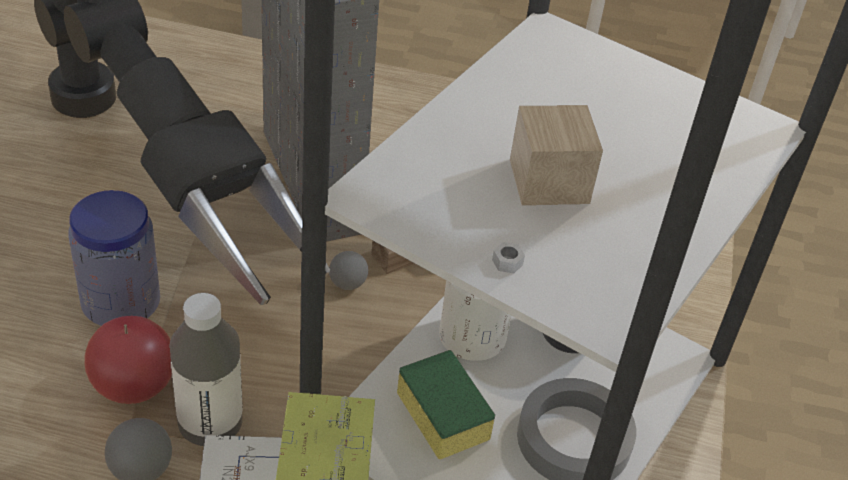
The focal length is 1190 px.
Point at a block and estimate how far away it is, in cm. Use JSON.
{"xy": [555, 154], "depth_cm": 85.3}
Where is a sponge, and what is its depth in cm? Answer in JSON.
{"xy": [445, 404], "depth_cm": 106.8}
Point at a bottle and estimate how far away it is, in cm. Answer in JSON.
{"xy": [206, 372], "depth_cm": 99.7}
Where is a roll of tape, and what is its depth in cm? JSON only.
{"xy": [562, 397], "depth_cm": 111.4}
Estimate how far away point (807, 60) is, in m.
2.781
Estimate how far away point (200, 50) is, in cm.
148.9
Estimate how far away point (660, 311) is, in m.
0.725
